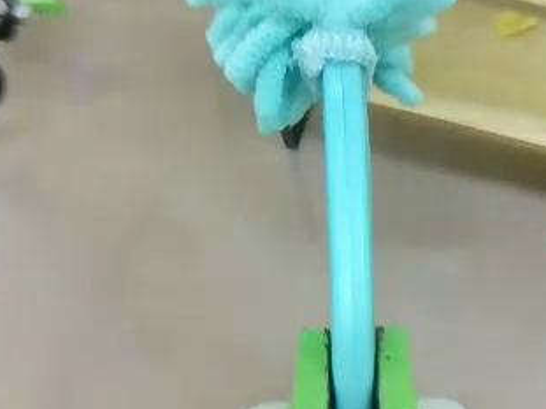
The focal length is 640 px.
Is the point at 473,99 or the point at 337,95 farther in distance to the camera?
the point at 473,99

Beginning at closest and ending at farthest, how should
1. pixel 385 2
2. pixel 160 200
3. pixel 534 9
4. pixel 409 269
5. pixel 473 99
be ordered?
pixel 385 2 < pixel 534 9 < pixel 473 99 < pixel 409 269 < pixel 160 200

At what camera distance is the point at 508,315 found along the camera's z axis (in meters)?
0.58

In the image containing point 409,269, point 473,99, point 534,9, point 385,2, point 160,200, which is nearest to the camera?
point 385,2

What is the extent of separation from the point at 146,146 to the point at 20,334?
0.806ft

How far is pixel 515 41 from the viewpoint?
0.47m

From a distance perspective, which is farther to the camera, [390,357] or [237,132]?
[237,132]

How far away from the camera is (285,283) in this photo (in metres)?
0.61

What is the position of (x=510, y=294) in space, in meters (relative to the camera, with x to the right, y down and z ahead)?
(0.229, 0.089, 0.583)

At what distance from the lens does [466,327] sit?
0.58 metres

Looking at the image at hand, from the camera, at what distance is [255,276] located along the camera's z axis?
0.62m

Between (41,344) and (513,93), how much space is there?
52.1cm

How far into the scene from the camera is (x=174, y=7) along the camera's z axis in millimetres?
698

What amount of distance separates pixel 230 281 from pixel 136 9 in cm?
33.5

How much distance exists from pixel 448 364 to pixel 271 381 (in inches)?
6.72

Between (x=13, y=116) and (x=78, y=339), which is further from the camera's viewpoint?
(x=13, y=116)

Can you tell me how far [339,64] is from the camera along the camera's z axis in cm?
13.1

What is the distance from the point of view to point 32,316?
64.0 centimetres

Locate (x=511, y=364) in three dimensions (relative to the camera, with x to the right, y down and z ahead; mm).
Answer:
(228, 156, 568)

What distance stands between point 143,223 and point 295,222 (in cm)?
15.8

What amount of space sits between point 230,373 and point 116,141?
0.894ft

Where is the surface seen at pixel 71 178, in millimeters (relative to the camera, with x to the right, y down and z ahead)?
(-221, -27, 668)

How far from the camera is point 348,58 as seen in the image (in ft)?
0.42
